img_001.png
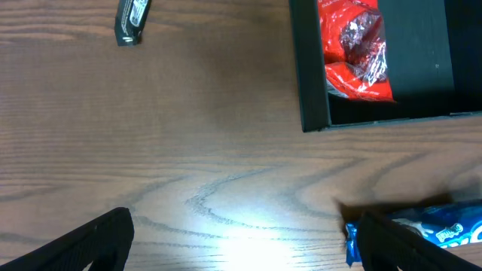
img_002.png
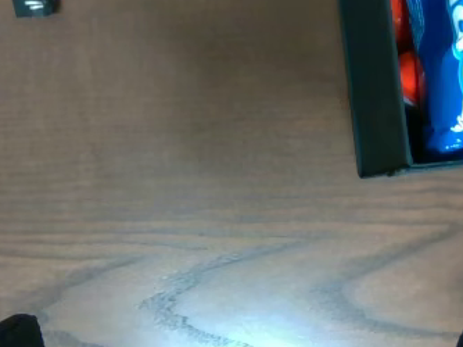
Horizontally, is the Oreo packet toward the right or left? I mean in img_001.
left
